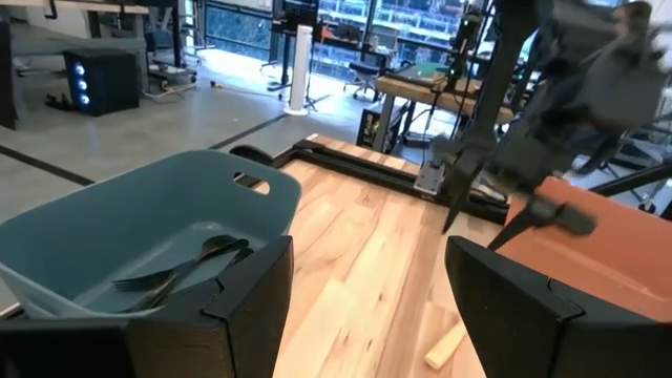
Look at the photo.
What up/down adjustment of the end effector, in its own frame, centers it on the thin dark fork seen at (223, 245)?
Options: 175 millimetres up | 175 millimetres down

175 millimetres down

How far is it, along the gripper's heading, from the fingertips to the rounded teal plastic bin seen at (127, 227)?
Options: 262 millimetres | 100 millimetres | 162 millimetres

262 millimetres

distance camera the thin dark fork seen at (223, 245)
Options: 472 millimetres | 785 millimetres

472 millimetres

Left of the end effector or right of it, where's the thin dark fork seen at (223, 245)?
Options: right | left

left

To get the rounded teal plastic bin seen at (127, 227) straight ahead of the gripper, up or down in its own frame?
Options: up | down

down

